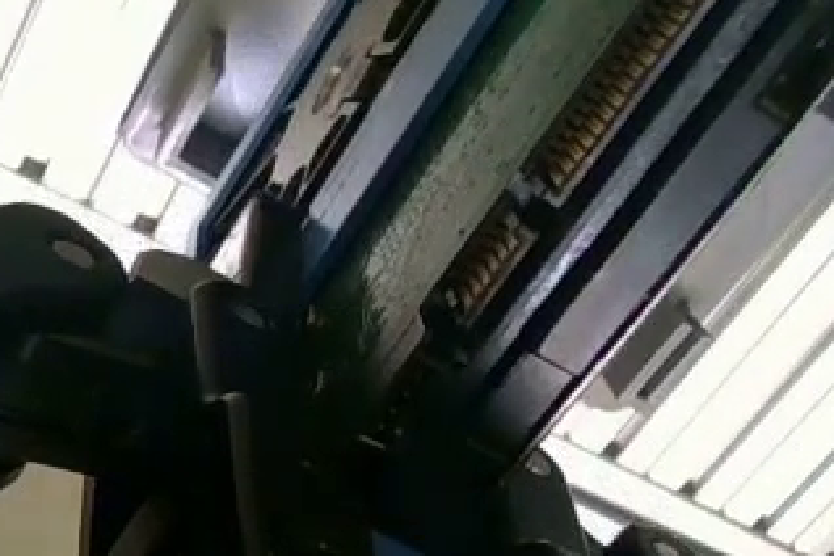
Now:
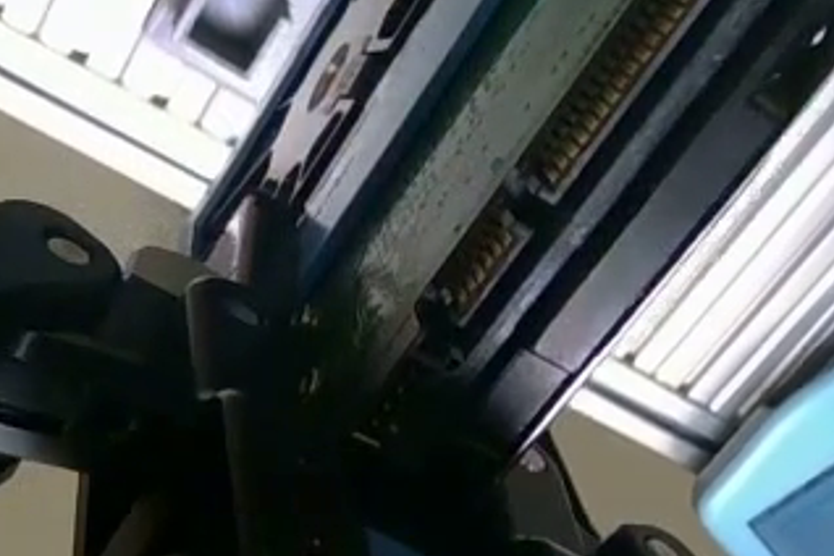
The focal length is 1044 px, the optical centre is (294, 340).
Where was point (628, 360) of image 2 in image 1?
[758, 530]
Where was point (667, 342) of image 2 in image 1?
[803, 502]
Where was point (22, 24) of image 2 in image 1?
out of view
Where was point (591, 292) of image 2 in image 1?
moved
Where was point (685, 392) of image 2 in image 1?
out of view
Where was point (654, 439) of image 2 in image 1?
out of view
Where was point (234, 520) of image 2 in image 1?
on the gripper
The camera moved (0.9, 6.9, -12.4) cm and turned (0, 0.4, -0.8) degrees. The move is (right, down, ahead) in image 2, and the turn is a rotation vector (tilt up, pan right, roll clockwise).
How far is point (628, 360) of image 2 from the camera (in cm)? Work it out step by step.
Same point in image 1: (758, 530)
Lens distortion: small
Without the rotation = (758, 530) rotated by (0, -0.4, 0.8) degrees = (747, 536)
Disparity in y = 536 - 360 = 176 px
Pixels from centre = 536 - 340 = 196 px
Depth = (focal length × move down - pixels from centre × move ahead) / disparity = (1044 × 6.9 - 196 × (-12.4)) / 176 = (7203.6 - (-2430.4)) / 176 = 9634 / 176 = 54.7 cm
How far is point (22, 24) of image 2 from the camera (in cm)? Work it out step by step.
Same point in image 1: out of view, so can't triangulate
Estimated depth ≈ 45.0 cm
